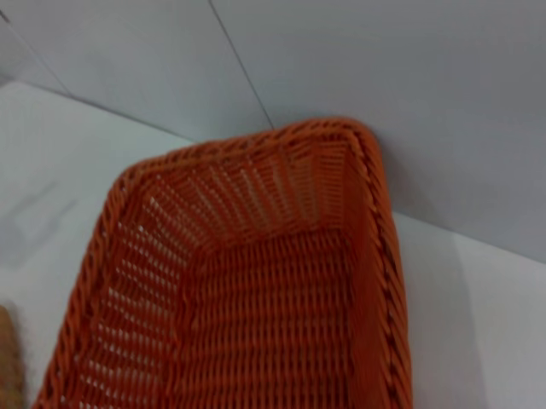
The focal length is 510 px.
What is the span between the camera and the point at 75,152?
0.627 metres

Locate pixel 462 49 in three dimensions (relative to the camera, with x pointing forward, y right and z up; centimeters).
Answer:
(24.8, 8.8, 7.4)

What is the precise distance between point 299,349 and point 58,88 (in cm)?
49.8

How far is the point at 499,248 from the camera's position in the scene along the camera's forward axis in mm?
377

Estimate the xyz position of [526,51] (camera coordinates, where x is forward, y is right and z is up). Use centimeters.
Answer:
(22.9, 10.9, 6.8)

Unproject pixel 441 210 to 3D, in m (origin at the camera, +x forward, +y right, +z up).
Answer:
(0.380, 0.119, -0.004)

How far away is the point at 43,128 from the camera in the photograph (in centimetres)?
68.6

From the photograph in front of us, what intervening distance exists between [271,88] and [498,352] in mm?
235

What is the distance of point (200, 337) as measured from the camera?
16.15 inches

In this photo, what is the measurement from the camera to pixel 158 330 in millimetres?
408

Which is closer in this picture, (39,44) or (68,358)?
(68,358)

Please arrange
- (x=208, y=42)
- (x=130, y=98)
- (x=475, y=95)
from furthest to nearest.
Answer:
(x=130, y=98), (x=208, y=42), (x=475, y=95)

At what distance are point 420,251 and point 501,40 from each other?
0.201 m

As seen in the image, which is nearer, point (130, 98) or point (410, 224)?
point (410, 224)

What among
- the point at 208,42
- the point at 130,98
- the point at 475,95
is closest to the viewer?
the point at 475,95

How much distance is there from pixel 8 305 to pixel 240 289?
0.836 feet

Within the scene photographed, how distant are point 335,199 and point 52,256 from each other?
12.32 inches

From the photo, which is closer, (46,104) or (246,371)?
(246,371)

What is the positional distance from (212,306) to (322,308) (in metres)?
0.094

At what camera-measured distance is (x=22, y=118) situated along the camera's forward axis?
719 millimetres

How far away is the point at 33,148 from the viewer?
2.172 ft

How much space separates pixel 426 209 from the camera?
38.9cm

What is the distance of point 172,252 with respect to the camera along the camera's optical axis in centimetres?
44.1
